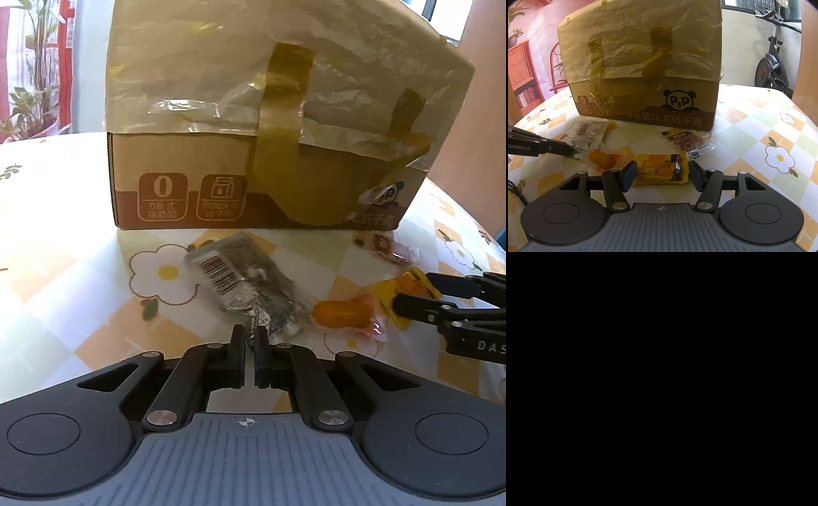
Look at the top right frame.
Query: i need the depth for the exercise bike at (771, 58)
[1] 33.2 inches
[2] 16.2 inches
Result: [1] 33.2 inches
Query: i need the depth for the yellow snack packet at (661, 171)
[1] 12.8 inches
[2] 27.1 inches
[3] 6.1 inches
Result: [3] 6.1 inches
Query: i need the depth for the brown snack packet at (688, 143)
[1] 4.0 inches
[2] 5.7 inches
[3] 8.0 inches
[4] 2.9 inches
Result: [3] 8.0 inches
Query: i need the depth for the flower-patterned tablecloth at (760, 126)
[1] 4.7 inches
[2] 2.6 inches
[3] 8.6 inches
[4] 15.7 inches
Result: [3] 8.6 inches
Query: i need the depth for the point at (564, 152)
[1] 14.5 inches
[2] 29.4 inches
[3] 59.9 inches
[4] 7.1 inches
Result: [4] 7.1 inches
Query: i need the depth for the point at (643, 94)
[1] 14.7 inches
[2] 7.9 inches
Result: [2] 7.9 inches
